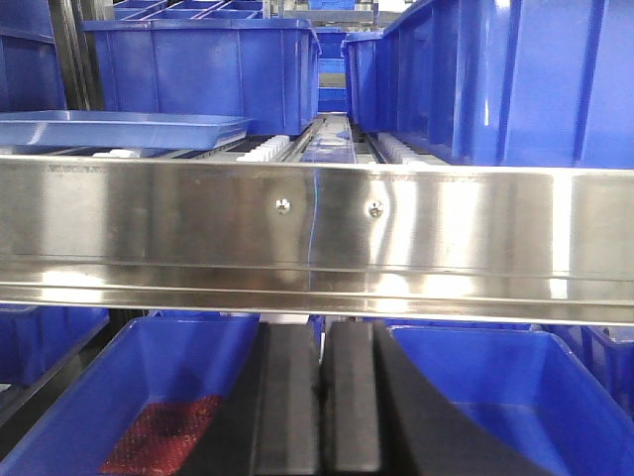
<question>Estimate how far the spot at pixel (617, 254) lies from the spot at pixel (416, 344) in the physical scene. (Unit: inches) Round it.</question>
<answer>The distance is about 25 in.</answer>
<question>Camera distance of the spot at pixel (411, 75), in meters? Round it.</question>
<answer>Maybe 0.65 m.</answer>
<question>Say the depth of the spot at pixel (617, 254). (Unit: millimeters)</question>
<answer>Maybe 303 mm.</answer>
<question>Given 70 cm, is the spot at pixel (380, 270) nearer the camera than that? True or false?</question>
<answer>True.</answer>
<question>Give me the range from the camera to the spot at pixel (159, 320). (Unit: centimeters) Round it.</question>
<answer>It's 90 cm away.</answer>
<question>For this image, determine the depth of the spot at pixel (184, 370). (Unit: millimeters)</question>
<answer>The depth is 921 mm.</answer>
